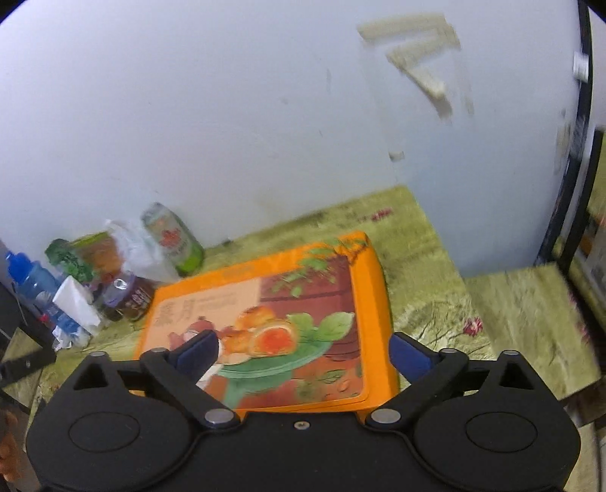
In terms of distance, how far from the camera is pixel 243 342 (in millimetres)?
339

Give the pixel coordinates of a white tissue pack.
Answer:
(78, 303)

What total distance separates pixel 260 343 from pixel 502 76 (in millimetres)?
623

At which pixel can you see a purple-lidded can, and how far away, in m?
(129,295), 0.522 m

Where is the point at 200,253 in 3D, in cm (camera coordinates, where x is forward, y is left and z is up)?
(60.6, 23.1, 3.0)

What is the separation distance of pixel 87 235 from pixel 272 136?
1.743 feet

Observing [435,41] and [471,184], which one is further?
[471,184]

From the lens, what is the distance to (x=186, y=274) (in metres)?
0.59

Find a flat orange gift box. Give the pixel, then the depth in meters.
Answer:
(303, 295), 0.355 meters

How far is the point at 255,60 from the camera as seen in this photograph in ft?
1.18

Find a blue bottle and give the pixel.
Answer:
[28, 280]

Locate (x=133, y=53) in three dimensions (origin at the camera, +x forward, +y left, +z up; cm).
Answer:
(31.6, 29.2, 36.5)

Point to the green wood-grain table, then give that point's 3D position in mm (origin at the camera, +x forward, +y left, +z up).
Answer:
[436,273], at (368, -185, -9)

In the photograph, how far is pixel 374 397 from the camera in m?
0.23

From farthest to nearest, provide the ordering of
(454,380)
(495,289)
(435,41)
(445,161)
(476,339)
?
(495,289), (445,161), (435,41), (476,339), (454,380)

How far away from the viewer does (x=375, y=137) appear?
461 mm

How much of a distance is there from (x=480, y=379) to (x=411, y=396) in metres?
0.03

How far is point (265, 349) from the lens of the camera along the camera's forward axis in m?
0.32

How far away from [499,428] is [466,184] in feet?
1.99

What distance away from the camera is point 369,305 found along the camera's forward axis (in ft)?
1.00

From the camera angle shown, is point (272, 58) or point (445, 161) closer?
point (272, 58)

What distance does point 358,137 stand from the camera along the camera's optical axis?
0.46 metres

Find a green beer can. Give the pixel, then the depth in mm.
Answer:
(172, 238), 534 mm
